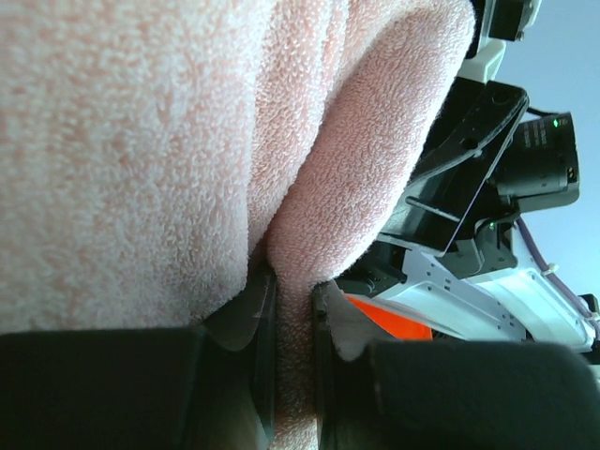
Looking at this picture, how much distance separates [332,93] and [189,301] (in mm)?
85

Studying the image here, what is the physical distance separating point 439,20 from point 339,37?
3.9cm

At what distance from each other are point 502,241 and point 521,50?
438mm

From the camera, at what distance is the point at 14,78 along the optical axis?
0.197 feet

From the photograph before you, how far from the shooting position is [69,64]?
6.4 cm

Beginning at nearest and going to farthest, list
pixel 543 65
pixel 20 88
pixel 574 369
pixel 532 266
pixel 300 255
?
pixel 574 369 → pixel 20 88 → pixel 300 255 → pixel 532 266 → pixel 543 65

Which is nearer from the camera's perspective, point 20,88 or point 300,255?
point 20,88

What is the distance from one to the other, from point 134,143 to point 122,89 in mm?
11

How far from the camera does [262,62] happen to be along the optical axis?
4.06 inches

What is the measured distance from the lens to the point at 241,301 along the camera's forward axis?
3.96 inches

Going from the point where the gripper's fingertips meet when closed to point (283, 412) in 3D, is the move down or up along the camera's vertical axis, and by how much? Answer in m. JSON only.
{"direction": "down", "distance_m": 0.038}

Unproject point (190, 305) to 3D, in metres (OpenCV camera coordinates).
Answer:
(-0.031, 0.022, 0.104)

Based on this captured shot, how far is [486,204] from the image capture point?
31.3 centimetres

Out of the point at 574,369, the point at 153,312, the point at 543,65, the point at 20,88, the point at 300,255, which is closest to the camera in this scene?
the point at 574,369

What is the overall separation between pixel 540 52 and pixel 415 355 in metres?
0.736

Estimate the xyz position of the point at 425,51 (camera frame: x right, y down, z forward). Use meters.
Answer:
(0.043, -0.062, 0.127)

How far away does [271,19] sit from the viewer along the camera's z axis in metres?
0.097

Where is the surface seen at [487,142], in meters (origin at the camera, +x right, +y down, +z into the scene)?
(0.100, -0.046, 0.196)

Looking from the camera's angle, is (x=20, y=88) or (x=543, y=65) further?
(x=543, y=65)

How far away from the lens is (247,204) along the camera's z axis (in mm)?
120

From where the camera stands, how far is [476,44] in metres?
0.224

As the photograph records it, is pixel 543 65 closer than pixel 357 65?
No

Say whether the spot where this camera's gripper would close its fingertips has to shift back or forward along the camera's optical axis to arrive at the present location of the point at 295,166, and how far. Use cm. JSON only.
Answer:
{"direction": "back", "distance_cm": 2.3}

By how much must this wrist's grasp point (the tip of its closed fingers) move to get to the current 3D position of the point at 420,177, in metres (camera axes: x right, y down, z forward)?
(0.062, -0.045, 0.035)

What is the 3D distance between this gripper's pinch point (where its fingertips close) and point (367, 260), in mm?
293

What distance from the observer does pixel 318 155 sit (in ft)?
0.425

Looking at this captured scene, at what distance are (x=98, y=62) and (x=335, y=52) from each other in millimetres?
76
